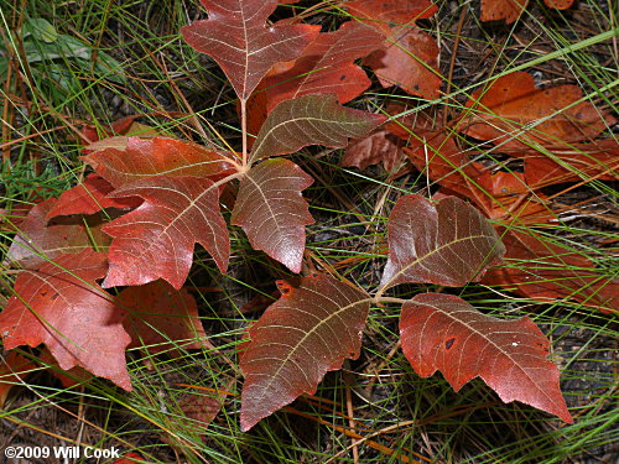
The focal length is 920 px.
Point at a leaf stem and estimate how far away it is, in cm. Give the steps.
Location: (244, 129)
Edge pixels: (243, 98), (244, 167)
Apparent span = √((244 - 243)² + (167 - 98)²) = 69 px
Real span ≈ 2.8 cm
Depth = focal length · real span / apparent span = 920 · 2.8 / 69 = 37.3 cm
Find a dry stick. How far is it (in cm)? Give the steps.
Location: (453, 61)
Edge pixels: (443, 125), (464, 8)
Apparent span = √((464 - 443)² + (125 - 8)²) = 119 px
Real span ≈ 5.5 cm
Depth = focal length · real span / apparent span = 920 · 5.5 / 119 = 42.5 cm
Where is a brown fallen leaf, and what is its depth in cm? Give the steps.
Location: (531, 114)
Edge pixels: (467, 110), (615, 120)
Apparent span = √((615 - 467)² + (120 - 110)²) = 148 px
Real span ≈ 6.8 cm
Depth = focal length · real span / apparent span = 920 · 6.8 / 148 = 42.3 cm
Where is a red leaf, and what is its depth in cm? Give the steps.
Location: (480, 350)
Edge pixels: (401, 314), (572, 420)
Apparent span = √((572 - 401)² + (420 - 314)²) = 201 px
Real span ≈ 7.3 cm
Depth = focal length · real span / apparent span = 920 · 7.3 / 201 = 33.4 cm
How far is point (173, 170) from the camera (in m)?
0.36
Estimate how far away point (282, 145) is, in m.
0.35
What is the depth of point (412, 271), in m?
0.36
